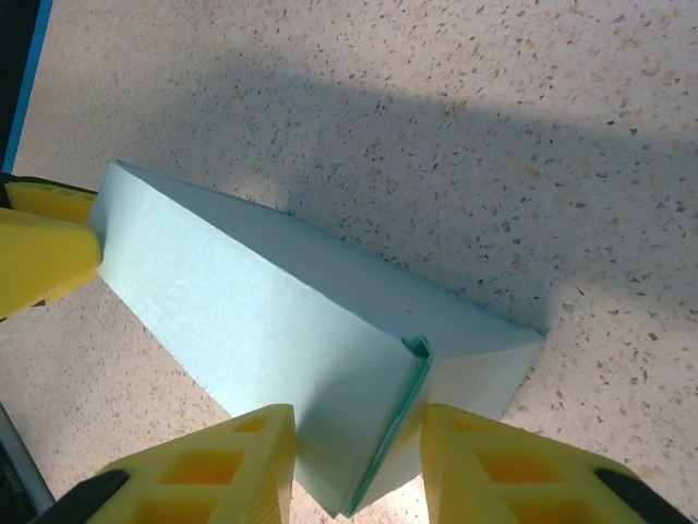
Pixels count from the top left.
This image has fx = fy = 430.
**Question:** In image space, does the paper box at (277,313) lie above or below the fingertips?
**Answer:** above

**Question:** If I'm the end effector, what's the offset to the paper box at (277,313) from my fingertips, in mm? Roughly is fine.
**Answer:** 19mm left, 15mm up, 21mm forward

